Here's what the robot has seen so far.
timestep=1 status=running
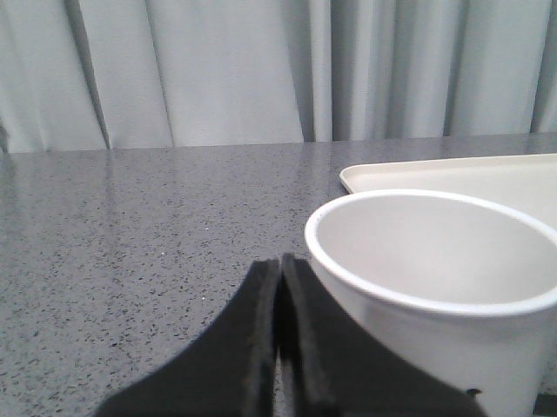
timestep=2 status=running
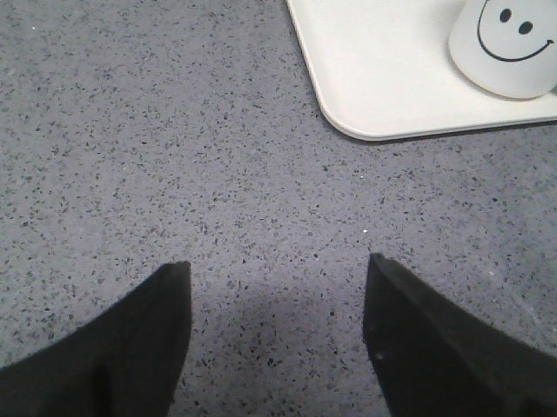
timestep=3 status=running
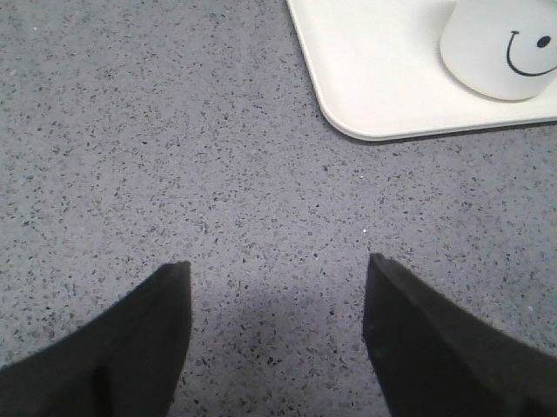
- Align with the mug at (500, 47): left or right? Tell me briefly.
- It's right for the mug at (500, 47).
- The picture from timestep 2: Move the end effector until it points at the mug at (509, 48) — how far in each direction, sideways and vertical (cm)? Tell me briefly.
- Jog 15.3cm to the right and 6.0cm up.
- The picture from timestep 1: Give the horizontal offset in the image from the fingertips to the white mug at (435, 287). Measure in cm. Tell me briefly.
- That's 7.5cm to the right.
